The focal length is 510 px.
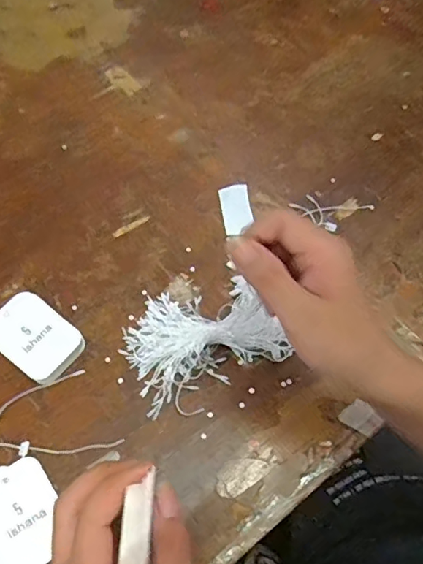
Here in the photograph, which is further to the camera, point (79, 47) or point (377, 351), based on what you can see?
point (79, 47)

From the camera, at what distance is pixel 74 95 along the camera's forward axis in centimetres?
55.0

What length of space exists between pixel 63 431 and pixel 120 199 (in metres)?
0.221

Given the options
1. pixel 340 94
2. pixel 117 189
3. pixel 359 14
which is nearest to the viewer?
pixel 117 189

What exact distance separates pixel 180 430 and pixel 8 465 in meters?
0.127

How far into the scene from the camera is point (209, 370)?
1.341 feet

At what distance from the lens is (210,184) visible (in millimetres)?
504

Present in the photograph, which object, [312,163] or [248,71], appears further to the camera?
[248,71]

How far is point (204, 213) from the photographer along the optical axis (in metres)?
0.486

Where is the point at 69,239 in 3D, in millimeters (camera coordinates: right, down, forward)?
(-129, -39, 466)

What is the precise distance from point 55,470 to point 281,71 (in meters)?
0.477

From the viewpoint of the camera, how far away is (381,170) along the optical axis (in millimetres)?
533

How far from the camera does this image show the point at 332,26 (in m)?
0.626

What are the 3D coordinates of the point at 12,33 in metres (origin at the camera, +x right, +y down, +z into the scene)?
(-0.224, -0.278, 0.582)

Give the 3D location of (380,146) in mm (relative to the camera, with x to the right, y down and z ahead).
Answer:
(178, -142, 548)

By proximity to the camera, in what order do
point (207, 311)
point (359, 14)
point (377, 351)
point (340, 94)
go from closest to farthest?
point (377, 351) → point (207, 311) → point (340, 94) → point (359, 14)

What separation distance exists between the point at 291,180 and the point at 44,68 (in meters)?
0.298

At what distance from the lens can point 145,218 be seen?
0.478m

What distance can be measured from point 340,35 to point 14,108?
0.382 m

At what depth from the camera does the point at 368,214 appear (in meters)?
0.498

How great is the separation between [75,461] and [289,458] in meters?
0.160

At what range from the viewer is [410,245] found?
0.485m
